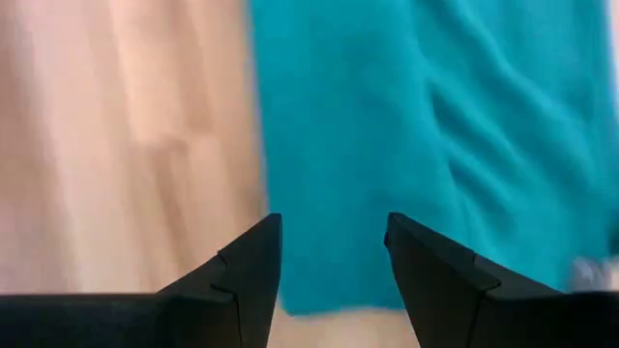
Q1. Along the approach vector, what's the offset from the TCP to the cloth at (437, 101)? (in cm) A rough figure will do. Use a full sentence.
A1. Depth-wise, along the approach, the cloth at (437, 101) lies in front of the fingers by 8 cm.

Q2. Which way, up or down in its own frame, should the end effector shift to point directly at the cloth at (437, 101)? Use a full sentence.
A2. In the gripper frame, pointing straight at the cloth at (437, 101) requires the gripper to move up.

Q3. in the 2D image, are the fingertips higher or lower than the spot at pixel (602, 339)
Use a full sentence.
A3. The fingertips are higher in the 2D image.

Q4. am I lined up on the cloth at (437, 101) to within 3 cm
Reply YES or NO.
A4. NO

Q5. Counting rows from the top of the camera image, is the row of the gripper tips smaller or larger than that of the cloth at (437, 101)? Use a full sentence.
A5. The row number is larger for the gripper tips.

